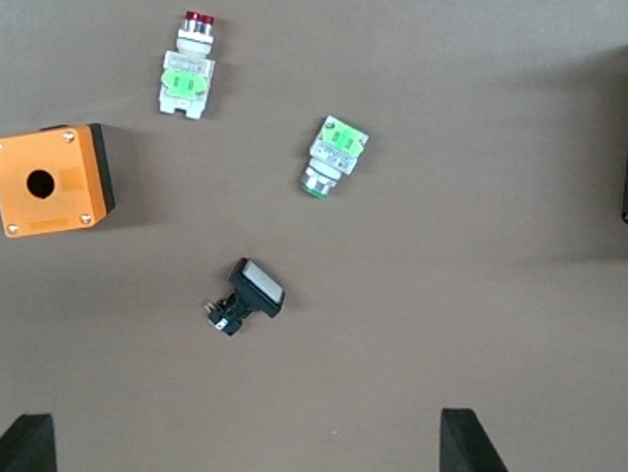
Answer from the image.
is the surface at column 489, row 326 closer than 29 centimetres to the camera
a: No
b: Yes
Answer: a
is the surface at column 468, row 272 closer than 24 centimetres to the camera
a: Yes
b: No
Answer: b
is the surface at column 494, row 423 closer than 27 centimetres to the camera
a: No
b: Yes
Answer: a
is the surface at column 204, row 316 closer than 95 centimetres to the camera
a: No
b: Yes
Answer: b
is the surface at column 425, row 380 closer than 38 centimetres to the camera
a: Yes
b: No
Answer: b
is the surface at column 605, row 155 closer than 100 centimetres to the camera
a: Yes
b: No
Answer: a
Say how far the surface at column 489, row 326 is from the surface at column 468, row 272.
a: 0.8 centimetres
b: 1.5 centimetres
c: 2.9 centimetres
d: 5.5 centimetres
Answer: d
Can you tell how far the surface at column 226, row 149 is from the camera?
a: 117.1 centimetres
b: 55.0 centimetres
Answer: b
